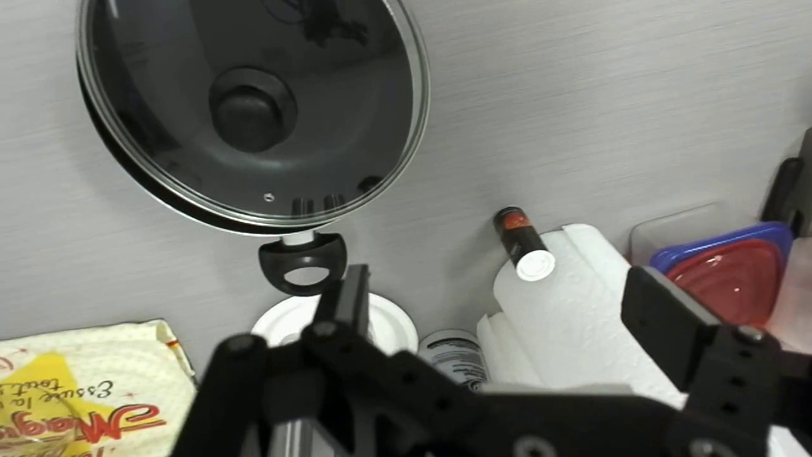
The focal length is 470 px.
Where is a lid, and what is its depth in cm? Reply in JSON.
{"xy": [342, 139], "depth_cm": 44.8}
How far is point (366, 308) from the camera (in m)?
0.140
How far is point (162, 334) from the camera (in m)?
0.594
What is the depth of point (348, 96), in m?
0.435
